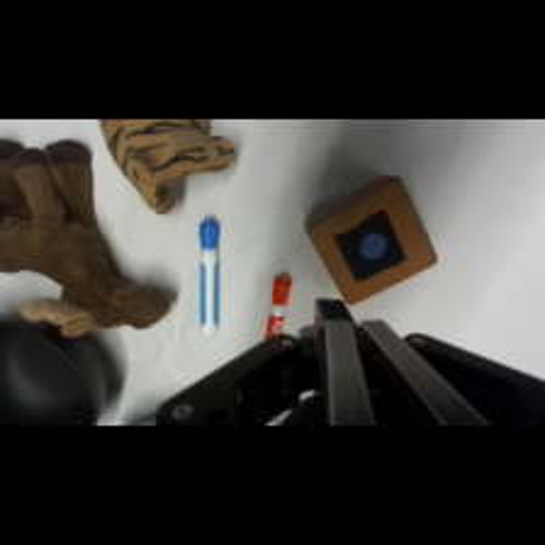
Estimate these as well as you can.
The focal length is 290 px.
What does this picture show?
A robot gripper is over a white surface holding a blue marker, a red marker, a wooden block with a dark square and blue dot, brown and striped plush toys, and a dark rounded object.
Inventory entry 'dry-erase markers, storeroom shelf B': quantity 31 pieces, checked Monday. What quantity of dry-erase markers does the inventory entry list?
31 pieces
The block at (x=371, y=242) and the striped plush toy at (x=164, y=152): which is further from the camera?
the block
Camera-to-pixel (x=397, y=310) range? (Unit: millimeters)
312mm
